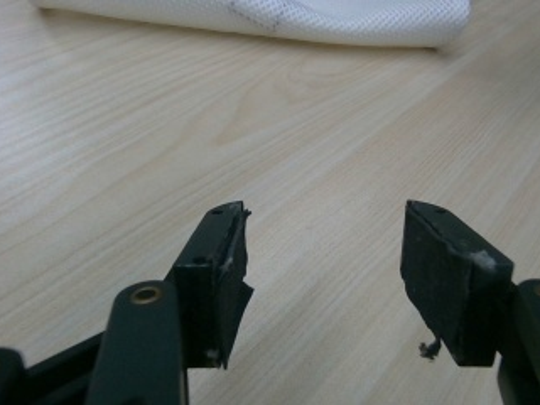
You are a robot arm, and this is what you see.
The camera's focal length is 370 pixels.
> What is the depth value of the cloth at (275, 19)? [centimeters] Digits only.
26.4
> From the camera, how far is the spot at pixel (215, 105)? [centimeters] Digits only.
21.9
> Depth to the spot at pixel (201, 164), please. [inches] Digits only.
7.5
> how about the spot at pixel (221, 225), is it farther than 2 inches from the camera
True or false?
True
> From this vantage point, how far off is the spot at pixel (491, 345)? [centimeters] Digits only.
6.9
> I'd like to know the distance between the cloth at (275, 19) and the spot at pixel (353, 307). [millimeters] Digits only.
212
